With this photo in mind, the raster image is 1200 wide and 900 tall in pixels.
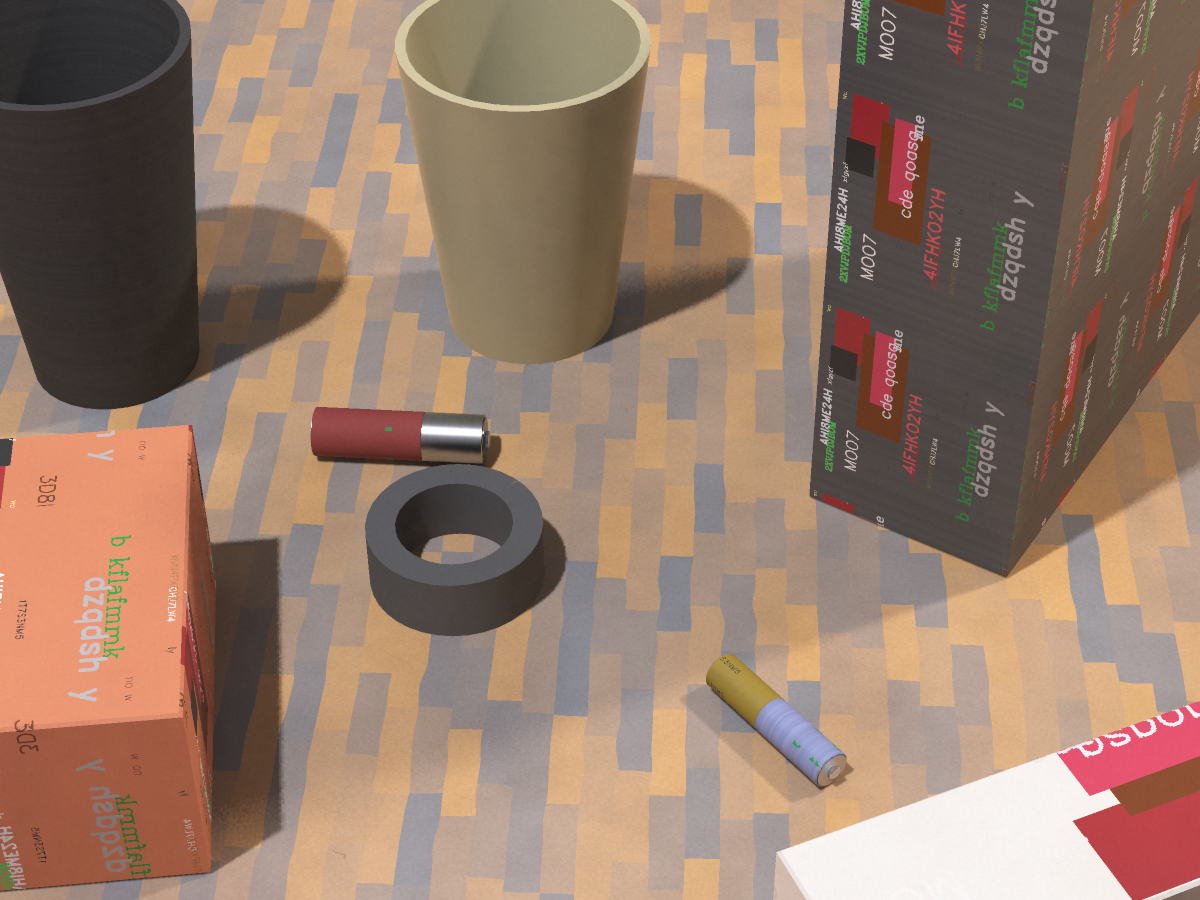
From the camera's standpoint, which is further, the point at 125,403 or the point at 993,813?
the point at 125,403

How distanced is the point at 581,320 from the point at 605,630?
0.388ft

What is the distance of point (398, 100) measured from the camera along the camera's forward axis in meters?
0.834

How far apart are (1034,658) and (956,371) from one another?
8.0cm

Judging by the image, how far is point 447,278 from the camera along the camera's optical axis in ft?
2.350

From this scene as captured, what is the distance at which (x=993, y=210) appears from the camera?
582 millimetres

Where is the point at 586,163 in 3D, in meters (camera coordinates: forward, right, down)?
(0.671, -0.004, -0.081)

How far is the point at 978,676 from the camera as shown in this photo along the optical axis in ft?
2.051

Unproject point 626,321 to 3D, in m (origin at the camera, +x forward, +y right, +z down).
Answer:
(0.739, 0.008, -0.040)

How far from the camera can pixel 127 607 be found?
56.5 centimetres

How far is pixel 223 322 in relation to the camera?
740 mm

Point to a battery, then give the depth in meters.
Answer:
(400, 435), 0.681 meters

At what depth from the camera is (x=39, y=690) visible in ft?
1.789

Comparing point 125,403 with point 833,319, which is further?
point 125,403

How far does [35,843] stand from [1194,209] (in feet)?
1.206

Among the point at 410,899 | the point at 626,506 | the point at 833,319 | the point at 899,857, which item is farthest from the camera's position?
the point at 626,506

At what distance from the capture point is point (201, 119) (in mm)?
826

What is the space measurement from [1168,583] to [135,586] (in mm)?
280
